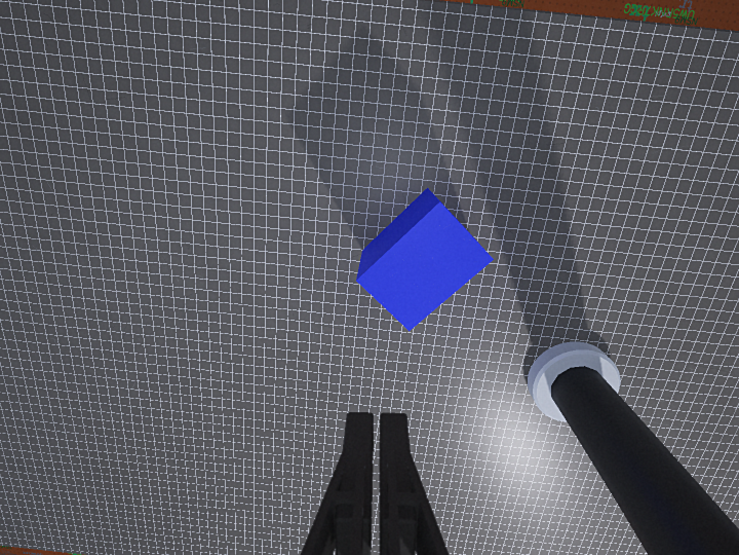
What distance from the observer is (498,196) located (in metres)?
0.374

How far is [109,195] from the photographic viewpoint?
0.388m

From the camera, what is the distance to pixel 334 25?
33.2 cm

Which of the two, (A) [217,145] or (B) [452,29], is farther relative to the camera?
(A) [217,145]

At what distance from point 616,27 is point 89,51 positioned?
17.66 inches

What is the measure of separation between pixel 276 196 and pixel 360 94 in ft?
0.400

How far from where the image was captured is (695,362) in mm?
423

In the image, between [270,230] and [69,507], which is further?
[69,507]

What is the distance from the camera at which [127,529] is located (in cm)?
53.9

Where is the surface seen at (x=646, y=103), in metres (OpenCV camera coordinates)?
(0.240, -0.151, 0.343)

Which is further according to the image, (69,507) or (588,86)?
(69,507)

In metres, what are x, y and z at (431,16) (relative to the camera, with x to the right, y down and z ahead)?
(0.051, -0.216, 0.328)

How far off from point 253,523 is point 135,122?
50.0cm

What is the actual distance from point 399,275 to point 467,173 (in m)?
0.131

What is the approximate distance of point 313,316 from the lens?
0.422 meters

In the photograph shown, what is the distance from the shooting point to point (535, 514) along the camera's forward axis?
50.2 cm

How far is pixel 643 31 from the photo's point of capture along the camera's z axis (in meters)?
0.326

